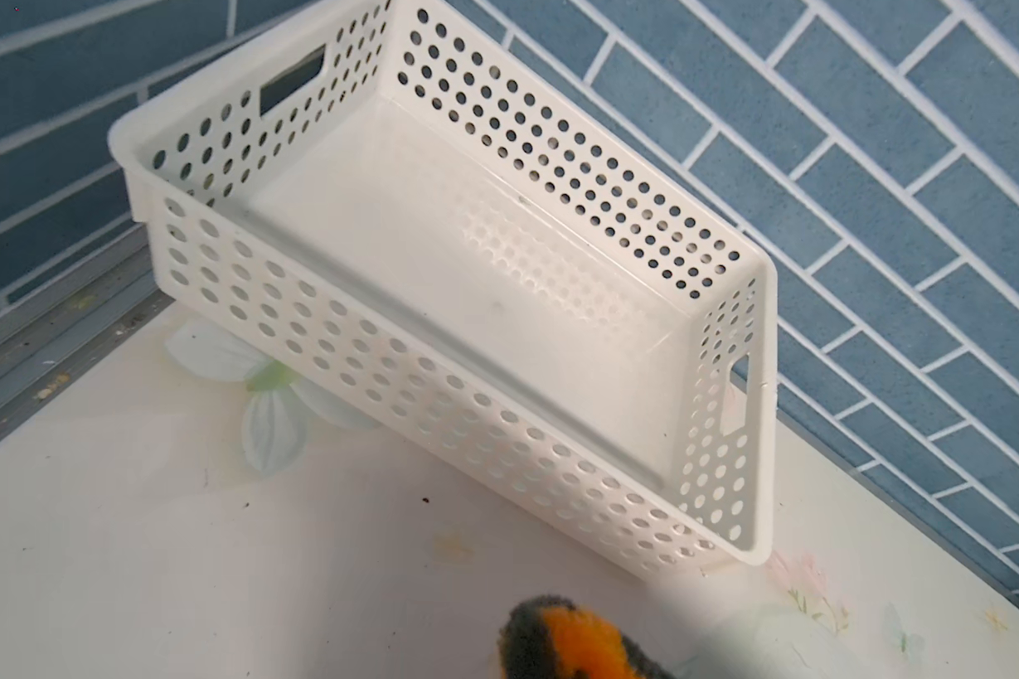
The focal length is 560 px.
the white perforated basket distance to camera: 37.2 cm
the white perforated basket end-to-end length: 34.5 cm
